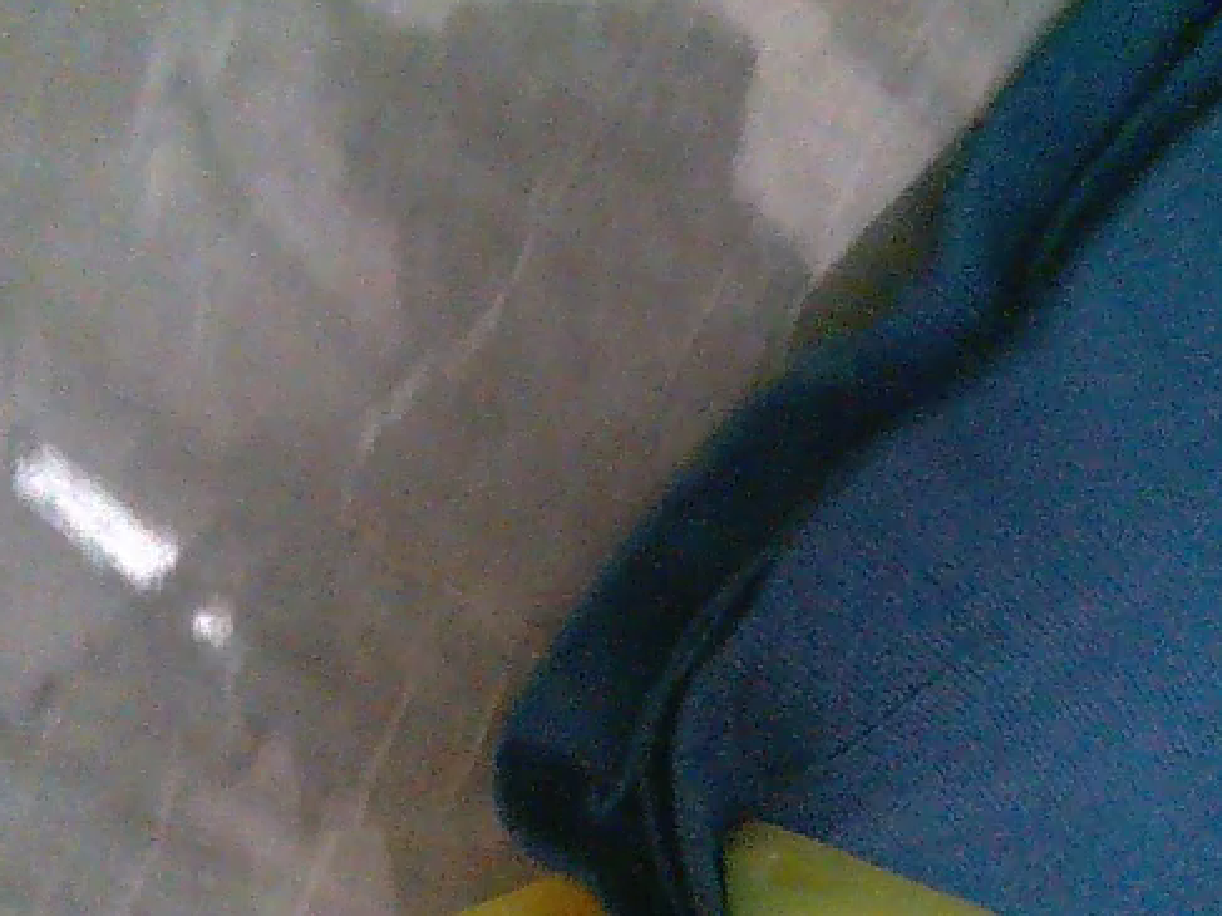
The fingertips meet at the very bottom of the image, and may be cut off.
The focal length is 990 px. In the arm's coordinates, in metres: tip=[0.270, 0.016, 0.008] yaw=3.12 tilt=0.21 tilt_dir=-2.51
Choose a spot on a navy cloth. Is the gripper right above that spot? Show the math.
Navy cloth: at (1070, 598)
Where the gripper would land: (682, 877)
Error right in the picture: about 0.033 m
Error up in the picture: about 0.029 m
Picture right, in the arm's axes = (cos(yaw), sin(yaw)) = (cos(3.12), sin(3.12)) = (-1.000, 0.022)
Picture up, in the arm's axes = (-sin(yaw), cos(yaw)) = (-0.022, -1.000)
Move = error right * picture right + error up * picture up = 0.033 * (-1.000, 0.022) + 0.029 * (-0.022, -1.000) = (-0.034, -0.028) m
New position = tip + move = (0.270, 0.016) + (-0.034, -0.028) = (0.236, -0.012) m
Distance to move = sqrt((-0.034)^2 + (-0.028)^2) = 0.044 m
Lined up (within 0.02 m)? 0.044 >= 0.02, so no
